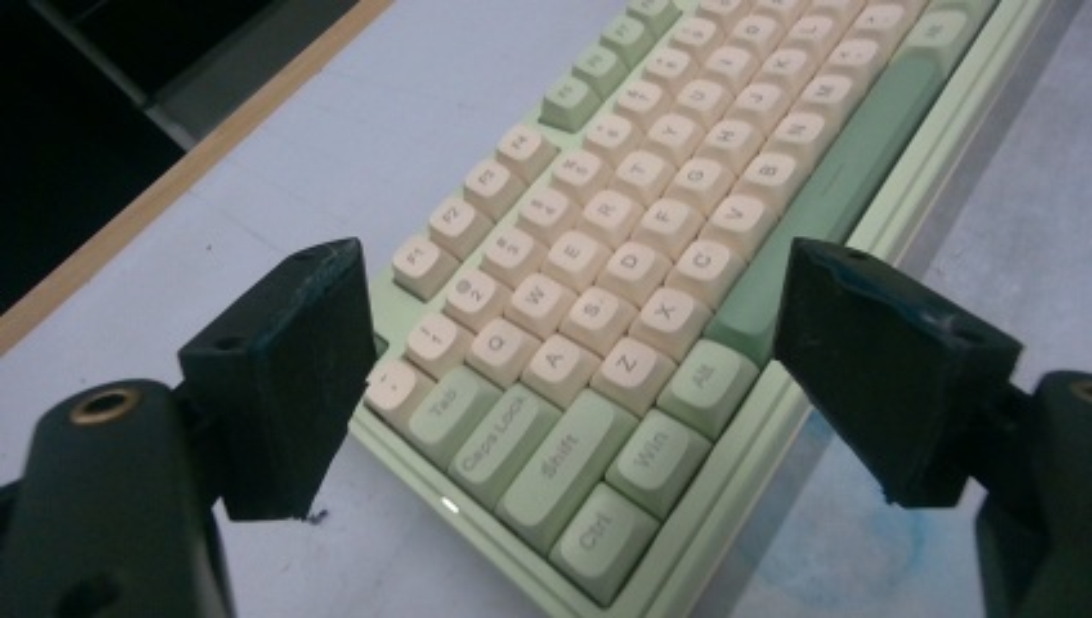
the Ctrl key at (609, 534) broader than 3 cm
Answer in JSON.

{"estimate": false}

